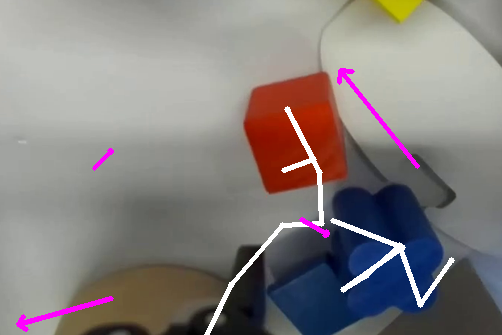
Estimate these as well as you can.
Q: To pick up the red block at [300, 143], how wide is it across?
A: 3.0 centimeters
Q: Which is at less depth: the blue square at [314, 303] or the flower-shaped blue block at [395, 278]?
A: The flower-shaped blue block
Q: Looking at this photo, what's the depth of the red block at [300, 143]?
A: 17.7 centimeters
